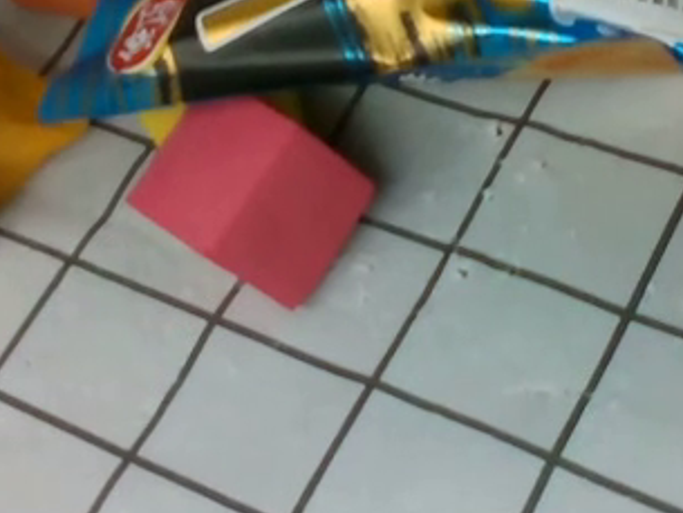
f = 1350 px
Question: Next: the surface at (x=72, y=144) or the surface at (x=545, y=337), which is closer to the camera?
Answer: the surface at (x=545, y=337)

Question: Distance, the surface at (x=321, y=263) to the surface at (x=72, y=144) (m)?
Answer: 0.092 m

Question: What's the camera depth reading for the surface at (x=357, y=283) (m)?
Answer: 0.328 m

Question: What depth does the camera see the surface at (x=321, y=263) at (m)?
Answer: 0.324 m

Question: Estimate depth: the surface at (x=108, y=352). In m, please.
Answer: 0.339 m

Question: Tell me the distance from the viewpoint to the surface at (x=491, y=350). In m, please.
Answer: 0.309 m

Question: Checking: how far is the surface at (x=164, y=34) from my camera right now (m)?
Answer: 0.316 m

